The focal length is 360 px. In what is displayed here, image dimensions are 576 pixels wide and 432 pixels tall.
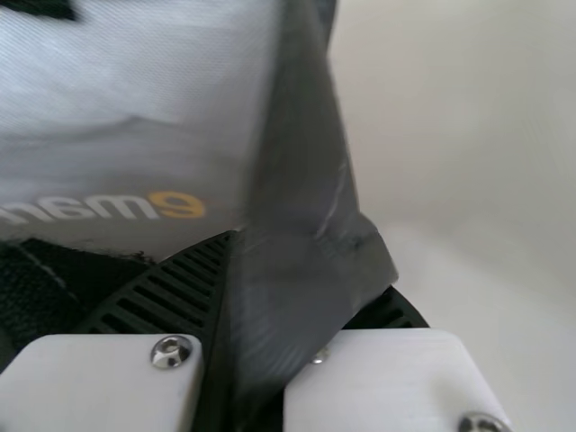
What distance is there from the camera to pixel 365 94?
0.279m

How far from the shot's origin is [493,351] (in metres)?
0.225

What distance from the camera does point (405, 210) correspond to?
0.268 m

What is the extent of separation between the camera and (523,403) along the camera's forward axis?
0.214 metres

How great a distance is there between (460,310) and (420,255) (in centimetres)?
4.6

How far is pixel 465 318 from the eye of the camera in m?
0.238

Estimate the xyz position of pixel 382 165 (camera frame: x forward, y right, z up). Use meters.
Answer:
(0.283, 0.076, 0.040)

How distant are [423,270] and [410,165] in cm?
8.1

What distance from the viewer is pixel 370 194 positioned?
0.317m

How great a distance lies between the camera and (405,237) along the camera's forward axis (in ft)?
0.913

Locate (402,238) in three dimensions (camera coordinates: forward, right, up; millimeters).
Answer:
(283, 91, -19)

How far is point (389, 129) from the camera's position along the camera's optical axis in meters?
0.263

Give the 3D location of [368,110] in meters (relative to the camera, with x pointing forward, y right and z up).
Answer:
(0.282, 0.064, 0.084)

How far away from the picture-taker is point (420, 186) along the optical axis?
245mm

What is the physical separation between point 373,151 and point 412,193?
5.7 centimetres
